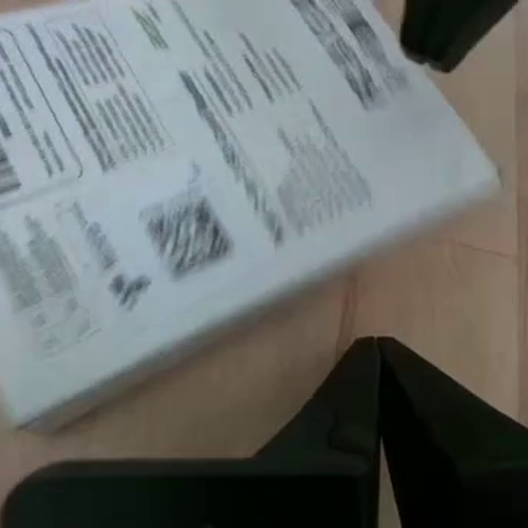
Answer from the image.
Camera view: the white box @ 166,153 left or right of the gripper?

left

